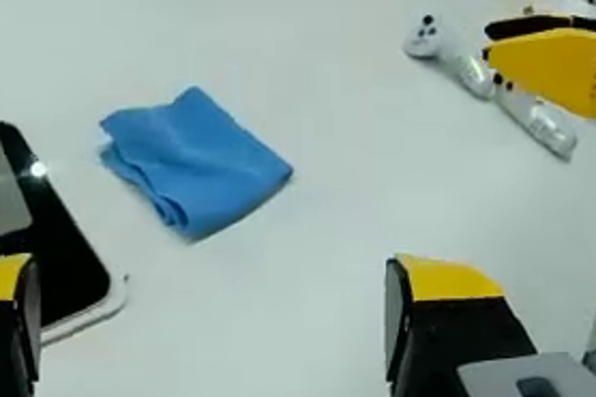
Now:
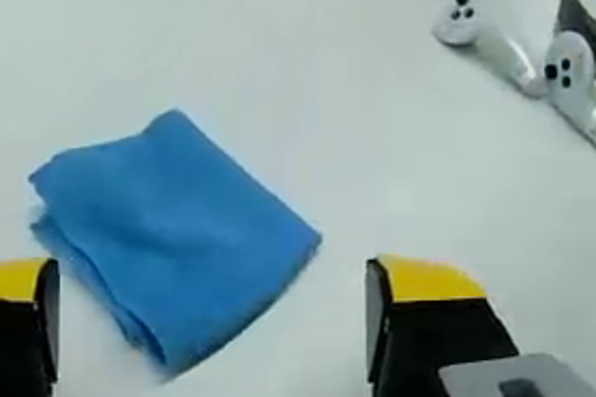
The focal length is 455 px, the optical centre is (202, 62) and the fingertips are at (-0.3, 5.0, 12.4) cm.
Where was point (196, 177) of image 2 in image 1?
[212, 128]
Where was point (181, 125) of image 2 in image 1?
[200, 97]
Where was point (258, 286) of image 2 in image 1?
[251, 193]
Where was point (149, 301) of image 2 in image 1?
[180, 194]
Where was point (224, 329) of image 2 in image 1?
[228, 215]
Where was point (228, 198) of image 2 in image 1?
[233, 142]
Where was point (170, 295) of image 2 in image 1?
[194, 192]
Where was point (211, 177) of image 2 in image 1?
[221, 129]
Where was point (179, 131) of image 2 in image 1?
[199, 101]
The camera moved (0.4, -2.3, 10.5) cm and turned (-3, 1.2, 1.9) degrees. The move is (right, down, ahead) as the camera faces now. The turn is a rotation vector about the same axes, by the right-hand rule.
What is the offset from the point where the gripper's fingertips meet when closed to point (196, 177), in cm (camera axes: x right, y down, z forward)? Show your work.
In image 1: (212, 128)
Lens distortion: small
Corrected for the turn = (212, 128) rotated by (3, -1.2, -1.9) degrees = (204, 104)
Shift in y = 104 - 177 = -73 px
Pixels from centre = 104 - 62 = 42 px
Depth = (focal length × move down - pixels from centre × move ahead) / shift = (455 × (-2.3) - 42 × 10.5) / (-73) = (-1046.5 - 441) / (-73) = -1487.5 / (-73) = 20.4 cm
Right of the camera ≈ -0.2 cm
Down from the camera ≈ 5.3 cm
From the fingertips = (right, down, depth) - fingertips = (-0.2, 5.3, 20.4) - (-0.3, 5.0, 12.4) = (0.1, 0.3, 8.0) cm
Between the fingers? no
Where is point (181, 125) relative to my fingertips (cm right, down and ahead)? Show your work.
In image 1: (200, 97)
Lens distortion: small
Corrected for the turn = (200, 97) rotated by (3, -1.2, -1.9) degrees = (191, 73)
Shift in y = 73 - 125 = -52 px
Pixels from centre = 73 - 62 = 11 px
Depth = (focal length × move down - pixels from centre × move ahead) / shift = (455 × (-2.3) - 11 × 10.5) / (-52) = (-1046.5 - 115.5) / (-52) = -1162 / (-52) = 22.3 cm
Right of the camera = (x - centre x) × depth / focal length = (181 - 202) × 22.3 / 455 = -1.0 cm
Down from the camera = (y - centre y) × depth / focal length = (125 - 62) × 22.3 / 455 = 3.1 cm
From the fingertips = (right, down, depth) - fingertips = (-1.0, 3.1, 22.3) - (-0.3, 5.0, 12.4) = (-0.7, -1.9, 9.9) cm
Between the fingers? no
